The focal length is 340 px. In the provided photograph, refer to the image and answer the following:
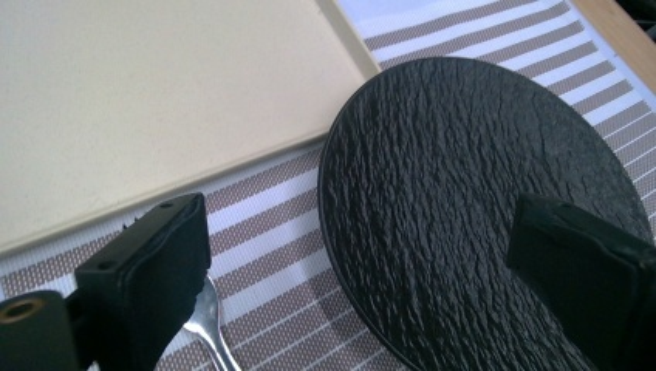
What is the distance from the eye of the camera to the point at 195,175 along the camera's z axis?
19.1 centimetres

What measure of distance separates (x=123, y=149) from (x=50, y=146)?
36 mm

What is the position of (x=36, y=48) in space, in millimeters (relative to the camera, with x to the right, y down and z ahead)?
(-173, -81, 198)

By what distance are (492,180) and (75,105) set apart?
0.256 metres

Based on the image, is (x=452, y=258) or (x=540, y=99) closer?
(x=452, y=258)

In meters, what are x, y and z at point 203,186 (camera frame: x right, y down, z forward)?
(-0.070, 0.001, 0.190)

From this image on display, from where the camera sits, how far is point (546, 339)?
0.181 metres

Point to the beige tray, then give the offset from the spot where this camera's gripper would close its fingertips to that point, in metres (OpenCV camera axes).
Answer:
(155,101), offset (-0.113, -0.057, 0.090)

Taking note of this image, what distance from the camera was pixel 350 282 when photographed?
0.538 ft

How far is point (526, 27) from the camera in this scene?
0.983ft

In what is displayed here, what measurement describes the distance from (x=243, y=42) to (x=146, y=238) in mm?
197

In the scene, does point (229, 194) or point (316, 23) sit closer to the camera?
point (229, 194)

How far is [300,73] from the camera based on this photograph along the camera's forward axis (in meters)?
0.232

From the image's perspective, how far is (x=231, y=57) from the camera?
0.739 feet

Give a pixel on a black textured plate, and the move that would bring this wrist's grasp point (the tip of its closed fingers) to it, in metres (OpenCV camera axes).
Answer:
[464, 201], offset (0.076, 0.004, 0.095)

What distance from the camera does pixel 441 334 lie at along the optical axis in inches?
6.65

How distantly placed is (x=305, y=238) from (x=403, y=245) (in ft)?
0.180

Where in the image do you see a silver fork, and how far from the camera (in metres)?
(206, 330), 0.163 metres

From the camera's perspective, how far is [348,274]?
166mm

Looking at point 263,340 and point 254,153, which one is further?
point 254,153
